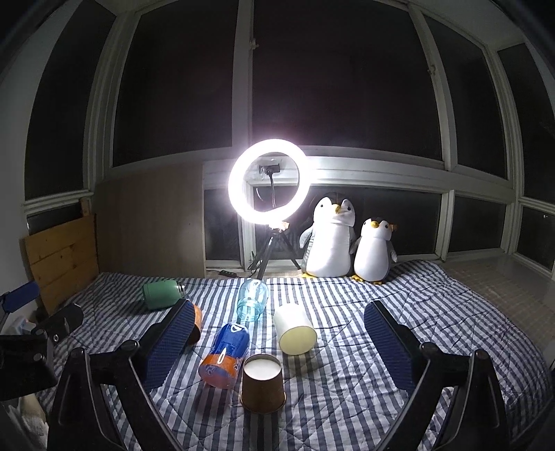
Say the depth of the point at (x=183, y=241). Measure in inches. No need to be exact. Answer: About 28 in
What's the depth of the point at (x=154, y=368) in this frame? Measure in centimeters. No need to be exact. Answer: About 6 cm
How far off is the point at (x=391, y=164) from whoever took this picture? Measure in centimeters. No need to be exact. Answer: About 70 cm
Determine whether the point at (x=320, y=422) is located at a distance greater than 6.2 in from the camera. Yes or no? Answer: Yes
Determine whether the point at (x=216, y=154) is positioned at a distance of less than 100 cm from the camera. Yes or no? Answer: Yes
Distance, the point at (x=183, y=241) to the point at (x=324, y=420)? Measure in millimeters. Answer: About 684 mm
